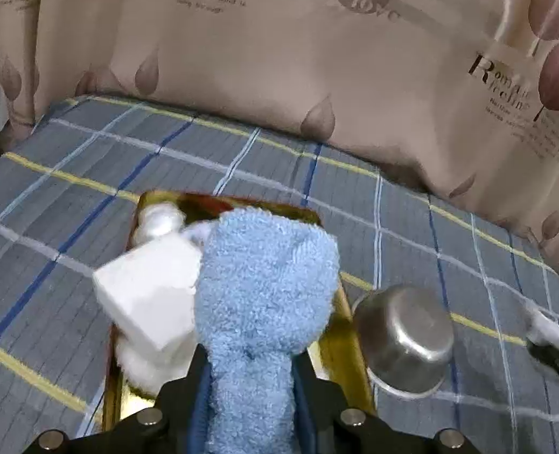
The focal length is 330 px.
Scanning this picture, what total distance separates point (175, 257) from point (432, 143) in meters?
0.450

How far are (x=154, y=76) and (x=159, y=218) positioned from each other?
34.5 centimetres

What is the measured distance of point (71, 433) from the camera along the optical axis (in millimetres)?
158

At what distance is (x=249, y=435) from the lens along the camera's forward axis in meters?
0.086

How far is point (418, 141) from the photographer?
0.488 metres

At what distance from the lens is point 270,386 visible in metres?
0.091

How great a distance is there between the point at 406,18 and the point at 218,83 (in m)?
0.303

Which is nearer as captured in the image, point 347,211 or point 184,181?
point 184,181

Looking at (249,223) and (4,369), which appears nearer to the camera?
(249,223)

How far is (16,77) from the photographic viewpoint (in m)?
0.405

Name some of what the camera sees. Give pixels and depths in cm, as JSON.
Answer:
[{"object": "blue towel", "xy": [261, 324], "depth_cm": 10.0}, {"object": "gold tray", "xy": [345, 324], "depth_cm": 24.8}, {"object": "curtain", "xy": [310, 28], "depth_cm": 41.0}, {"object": "steel bowl", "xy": [407, 340], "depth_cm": 26.0}, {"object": "plaid bedspread", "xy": [14, 270], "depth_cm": 22.9}]

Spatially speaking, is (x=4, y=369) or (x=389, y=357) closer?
(x=4, y=369)

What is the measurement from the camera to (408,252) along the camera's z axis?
1.372 feet

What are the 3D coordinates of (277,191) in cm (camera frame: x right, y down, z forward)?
(-0.3, -4.4, 41.8)

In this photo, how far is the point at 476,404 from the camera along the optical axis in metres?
0.269

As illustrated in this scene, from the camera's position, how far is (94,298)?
241 mm

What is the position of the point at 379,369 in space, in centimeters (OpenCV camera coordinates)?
(9.2, 12.4, 26.7)

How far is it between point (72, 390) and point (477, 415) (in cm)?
37.7
